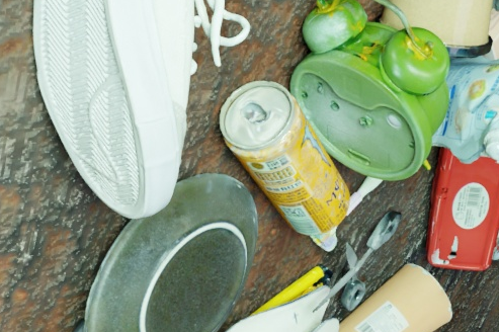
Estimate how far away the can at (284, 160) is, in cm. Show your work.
Edge pixels: (236, 89), (340, 223)
Real size ~ 12.8 cm
Apparent size = sqrt((340 - 236)**2 + (223 - 89)**2) = 170 px
Focal length ~ 930 px
Distance = focal length * real size / apparent size = 930 * 12.8 / 170 = 70.0 cm
